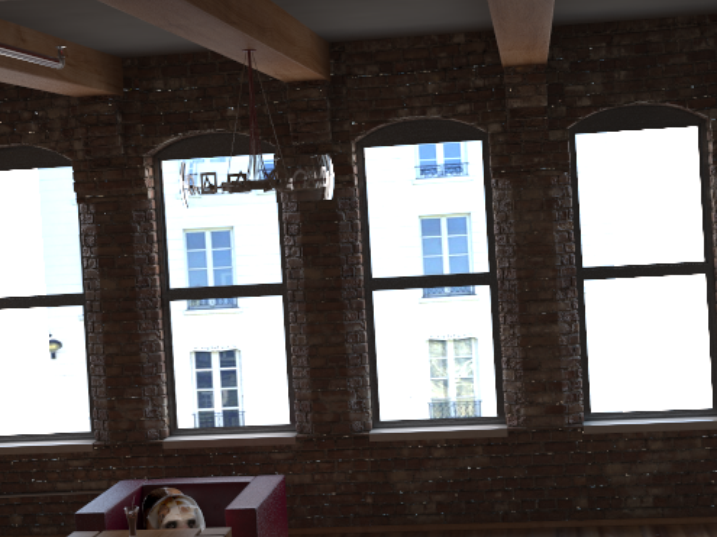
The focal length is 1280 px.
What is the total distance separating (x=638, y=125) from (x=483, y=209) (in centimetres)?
120

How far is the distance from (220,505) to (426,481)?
157 cm

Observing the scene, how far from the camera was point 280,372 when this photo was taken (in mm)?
9149

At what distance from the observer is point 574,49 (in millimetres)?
8528

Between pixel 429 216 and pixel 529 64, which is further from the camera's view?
pixel 429 216

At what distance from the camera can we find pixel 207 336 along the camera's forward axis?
9206 millimetres

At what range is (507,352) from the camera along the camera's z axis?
881cm

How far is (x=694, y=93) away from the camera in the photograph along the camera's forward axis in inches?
332

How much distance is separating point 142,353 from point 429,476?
219 cm

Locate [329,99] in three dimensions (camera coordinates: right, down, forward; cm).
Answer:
(-20, -116, 873)

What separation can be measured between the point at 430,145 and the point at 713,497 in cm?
305

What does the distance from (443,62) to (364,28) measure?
0.77 metres

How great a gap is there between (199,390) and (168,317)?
1.84 feet

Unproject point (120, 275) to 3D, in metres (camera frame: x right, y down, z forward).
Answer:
(-1.68, 0.05, 9.08)

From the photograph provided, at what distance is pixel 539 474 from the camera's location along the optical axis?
877 cm

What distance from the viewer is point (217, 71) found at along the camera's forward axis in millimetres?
8866

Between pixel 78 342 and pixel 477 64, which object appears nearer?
pixel 477 64

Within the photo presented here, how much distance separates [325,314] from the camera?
8913 millimetres

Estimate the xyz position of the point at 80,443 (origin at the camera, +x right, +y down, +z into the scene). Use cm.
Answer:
(-198, 124, 919)

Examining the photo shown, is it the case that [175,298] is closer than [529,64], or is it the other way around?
[529,64]

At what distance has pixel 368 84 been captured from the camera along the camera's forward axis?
872 cm
